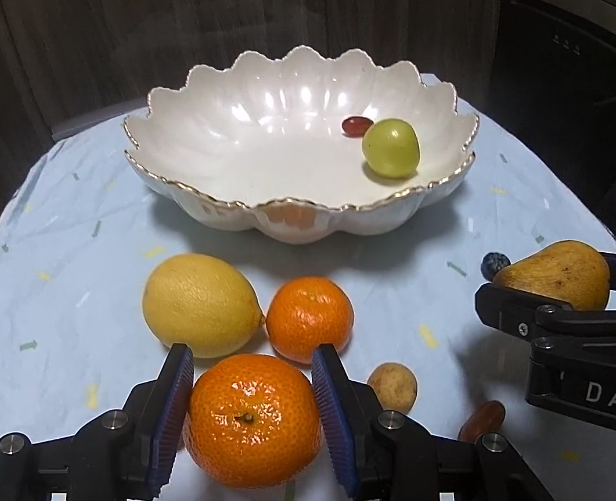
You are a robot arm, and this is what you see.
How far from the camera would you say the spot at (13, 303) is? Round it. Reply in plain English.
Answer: Seen from the camera, the spot at (13, 303) lies at a depth of 8 in.
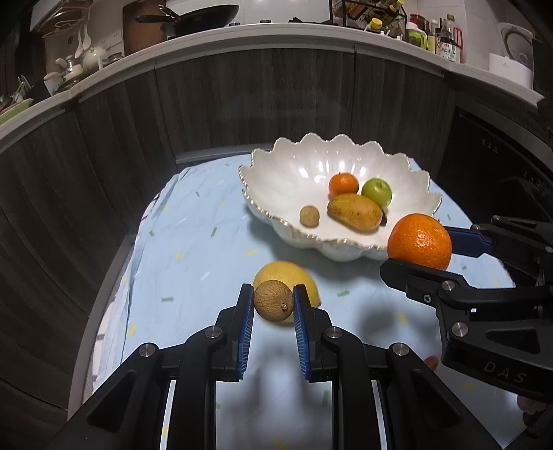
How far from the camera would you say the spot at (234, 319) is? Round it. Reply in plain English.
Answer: Seen from the camera, the spot at (234, 319) lies at a depth of 3 in.
